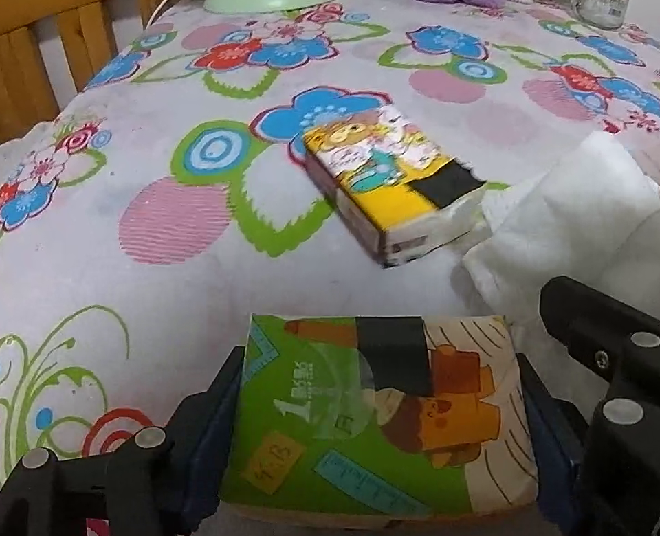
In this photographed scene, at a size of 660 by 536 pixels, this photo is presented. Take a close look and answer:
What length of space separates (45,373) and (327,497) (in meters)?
0.12

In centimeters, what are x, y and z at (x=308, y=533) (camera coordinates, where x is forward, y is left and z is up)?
(10.4, 0.8, -7.6)

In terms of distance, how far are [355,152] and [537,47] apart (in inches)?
11.68

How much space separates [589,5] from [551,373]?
54.9 cm

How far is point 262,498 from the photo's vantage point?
0.265 ft

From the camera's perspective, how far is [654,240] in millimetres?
88

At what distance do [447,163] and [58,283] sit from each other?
0.18m

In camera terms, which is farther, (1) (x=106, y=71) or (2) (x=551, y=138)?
(1) (x=106, y=71)

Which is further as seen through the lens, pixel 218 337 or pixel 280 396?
pixel 218 337

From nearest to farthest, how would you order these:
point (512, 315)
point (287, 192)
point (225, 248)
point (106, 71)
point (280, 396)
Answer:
point (280, 396)
point (512, 315)
point (225, 248)
point (287, 192)
point (106, 71)

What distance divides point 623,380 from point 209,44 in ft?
1.29

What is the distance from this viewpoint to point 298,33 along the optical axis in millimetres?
343

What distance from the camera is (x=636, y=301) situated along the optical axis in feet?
0.30

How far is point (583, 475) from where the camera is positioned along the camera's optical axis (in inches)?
2.10

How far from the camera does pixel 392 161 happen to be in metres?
0.17

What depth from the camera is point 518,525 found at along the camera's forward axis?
0.325 ft

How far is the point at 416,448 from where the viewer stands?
0.09 metres

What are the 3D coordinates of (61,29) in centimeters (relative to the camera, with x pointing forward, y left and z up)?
(51.4, 46.0, 37.8)

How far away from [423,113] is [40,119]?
2.484 feet

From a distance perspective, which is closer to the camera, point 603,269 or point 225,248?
point 603,269

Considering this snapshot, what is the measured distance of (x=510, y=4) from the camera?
446 mm

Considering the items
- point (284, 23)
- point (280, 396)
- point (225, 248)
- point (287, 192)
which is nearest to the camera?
point (280, 396)

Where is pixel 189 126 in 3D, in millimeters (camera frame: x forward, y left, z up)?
(239, 88, 84)
